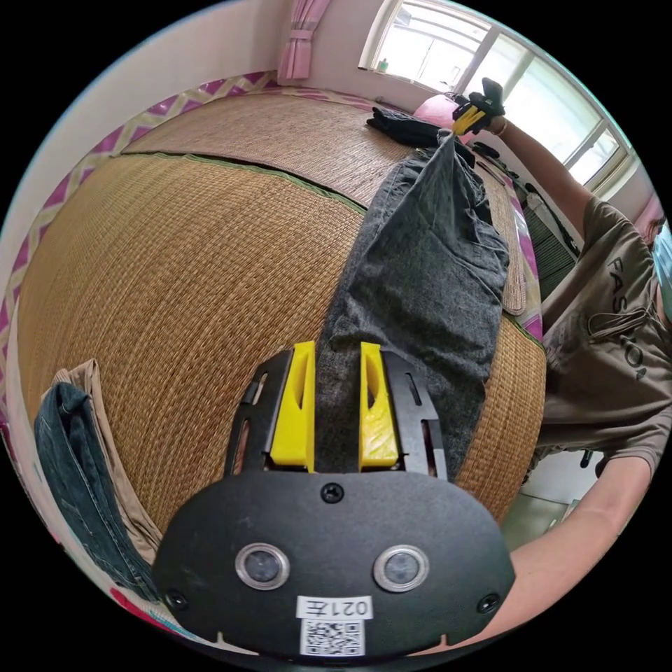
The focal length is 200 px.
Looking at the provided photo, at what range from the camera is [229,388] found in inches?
9.77

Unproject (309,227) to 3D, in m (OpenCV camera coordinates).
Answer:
(-0.057, -0.223, 0.345)

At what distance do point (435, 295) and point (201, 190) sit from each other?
0.603 metres

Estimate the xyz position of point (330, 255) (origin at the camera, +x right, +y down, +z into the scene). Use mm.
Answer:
(-16, -155, 334)

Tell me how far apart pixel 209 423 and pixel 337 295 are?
0.885 ft

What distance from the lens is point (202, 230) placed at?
30.4 centimetres

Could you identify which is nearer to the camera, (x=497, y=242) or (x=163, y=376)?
(x=163, y=376)

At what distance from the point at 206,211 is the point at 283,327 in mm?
342

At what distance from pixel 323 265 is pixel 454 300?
25.6 cm

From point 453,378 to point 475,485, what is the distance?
229mm

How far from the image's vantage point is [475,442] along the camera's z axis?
0.934 ft

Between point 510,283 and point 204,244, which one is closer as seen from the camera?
point 204,244

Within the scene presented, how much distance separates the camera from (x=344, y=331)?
0.275 metres

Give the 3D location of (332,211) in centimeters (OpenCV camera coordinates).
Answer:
(-1.5, -27.9, 36.8)

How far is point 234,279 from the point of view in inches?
11.51

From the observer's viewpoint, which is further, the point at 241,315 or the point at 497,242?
the point at 497,242

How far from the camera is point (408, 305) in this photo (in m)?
0.311

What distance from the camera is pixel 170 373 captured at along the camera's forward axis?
0.237 meters

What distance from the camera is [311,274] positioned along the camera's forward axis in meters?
0.316

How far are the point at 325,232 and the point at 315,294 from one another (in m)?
0.144

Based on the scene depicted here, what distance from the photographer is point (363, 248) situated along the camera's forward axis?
1.066ft
